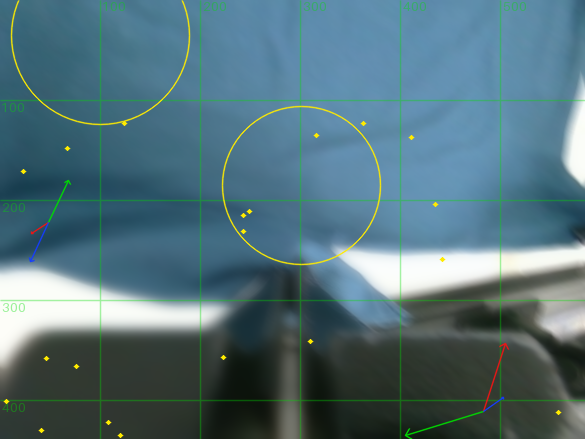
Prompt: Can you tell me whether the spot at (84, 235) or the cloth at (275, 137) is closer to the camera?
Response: The spot at (84, 235) is in front.

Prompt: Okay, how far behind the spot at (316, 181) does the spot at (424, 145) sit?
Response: 5.3 cm more distance.

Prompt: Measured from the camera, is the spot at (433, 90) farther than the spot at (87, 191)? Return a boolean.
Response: true

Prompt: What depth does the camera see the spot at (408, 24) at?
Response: The spot at (408, 24) sits about 30.6 cm away.

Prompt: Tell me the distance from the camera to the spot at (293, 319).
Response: Roughly 12.7 cm from the viewpoint.

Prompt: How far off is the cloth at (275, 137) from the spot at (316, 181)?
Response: 5.4 cm

